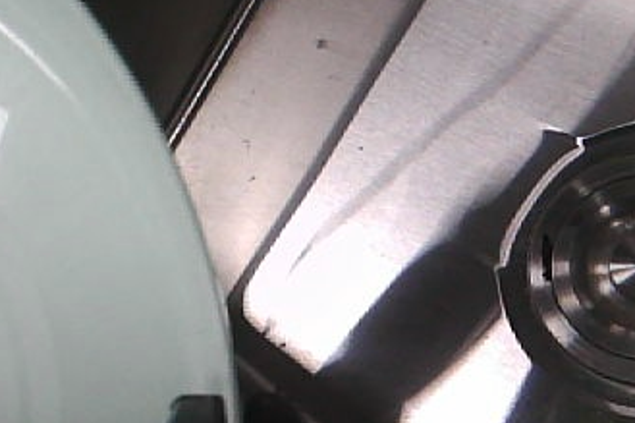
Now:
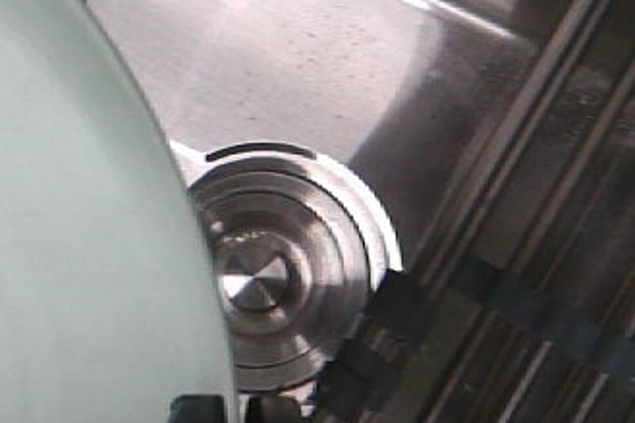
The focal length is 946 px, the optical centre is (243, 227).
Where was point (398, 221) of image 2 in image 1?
out of view
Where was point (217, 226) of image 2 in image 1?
[605, 211]
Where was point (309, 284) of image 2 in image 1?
out of view
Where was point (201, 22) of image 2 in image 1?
out of view
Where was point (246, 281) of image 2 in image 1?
out of view
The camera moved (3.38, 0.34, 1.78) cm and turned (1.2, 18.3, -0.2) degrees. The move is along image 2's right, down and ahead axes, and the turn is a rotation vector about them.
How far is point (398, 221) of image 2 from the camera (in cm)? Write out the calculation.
Match in image 1: out of view, so can't triangulate
Estimated depth ≈ 46.2 cm
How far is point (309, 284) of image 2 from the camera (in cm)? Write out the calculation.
Match in image 1: out of view, so can't triangulate
Estimated depth ≈ 46.7 cm
